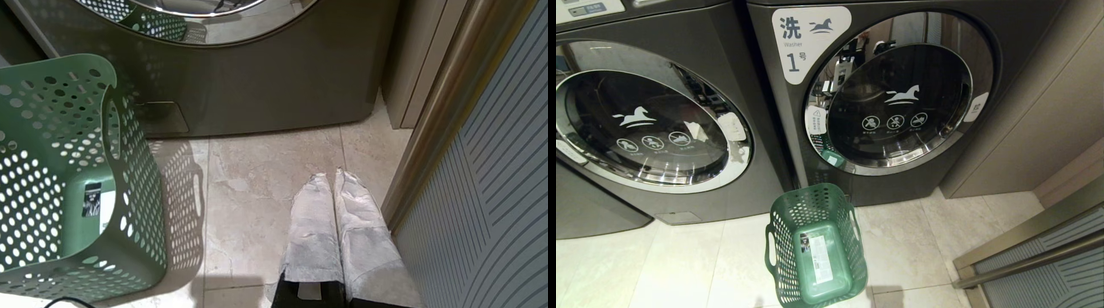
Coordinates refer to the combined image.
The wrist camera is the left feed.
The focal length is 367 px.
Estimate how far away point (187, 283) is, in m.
0.764
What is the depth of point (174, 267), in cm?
78.1
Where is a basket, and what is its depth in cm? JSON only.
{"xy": [23, 181], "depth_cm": 71.3}
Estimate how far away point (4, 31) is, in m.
0.665
